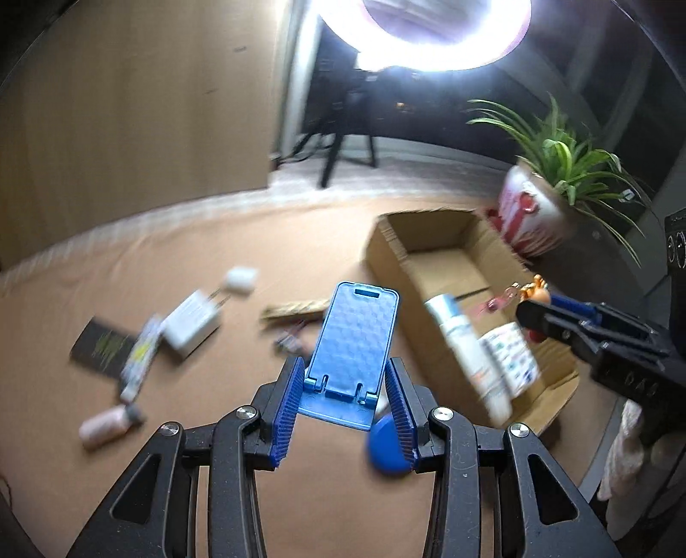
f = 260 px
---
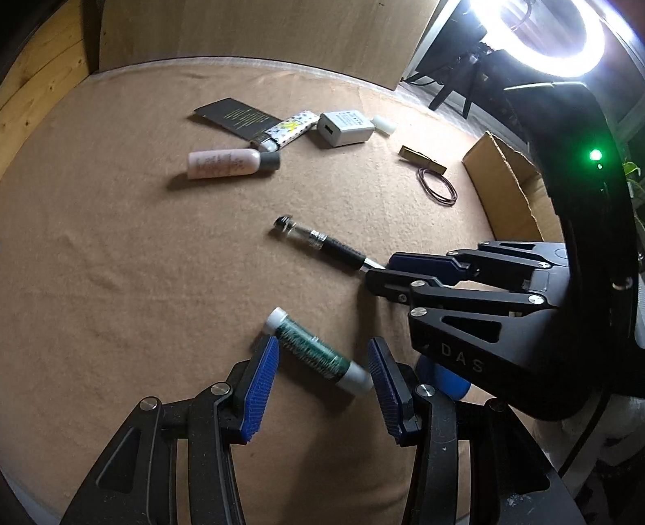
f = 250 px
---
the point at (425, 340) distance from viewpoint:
91 millimetres
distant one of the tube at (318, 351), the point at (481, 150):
the point at (481, 150)
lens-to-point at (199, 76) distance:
232 millimetres
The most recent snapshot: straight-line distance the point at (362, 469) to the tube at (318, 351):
86 millimetres
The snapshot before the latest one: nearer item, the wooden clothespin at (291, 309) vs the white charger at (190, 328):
the white charger
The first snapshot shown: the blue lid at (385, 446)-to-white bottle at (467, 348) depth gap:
42 millimetres
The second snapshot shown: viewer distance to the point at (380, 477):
114 millimetres
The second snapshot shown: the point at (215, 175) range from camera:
166 millimetres
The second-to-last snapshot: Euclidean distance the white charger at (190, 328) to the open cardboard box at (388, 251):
191 millimetres
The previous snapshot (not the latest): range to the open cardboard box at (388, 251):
247 millimetres
